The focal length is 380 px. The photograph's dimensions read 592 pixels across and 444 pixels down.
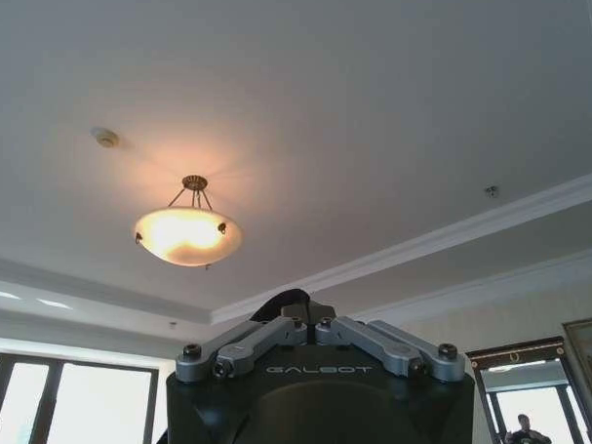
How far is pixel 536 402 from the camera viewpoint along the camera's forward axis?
311.7 centimetres

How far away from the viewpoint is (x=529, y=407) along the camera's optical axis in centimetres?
314.2

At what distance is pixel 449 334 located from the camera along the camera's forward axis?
3532 millimetres

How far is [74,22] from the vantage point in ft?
4.447

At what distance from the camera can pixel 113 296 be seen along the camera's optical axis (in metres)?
3.363

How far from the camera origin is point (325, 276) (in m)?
3.365

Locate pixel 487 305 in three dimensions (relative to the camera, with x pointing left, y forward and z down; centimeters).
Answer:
(-168.7, 338.6, 74.1)

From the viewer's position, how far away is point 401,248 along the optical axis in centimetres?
299.6

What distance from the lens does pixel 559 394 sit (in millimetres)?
3045

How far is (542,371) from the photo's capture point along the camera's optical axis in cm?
306.2
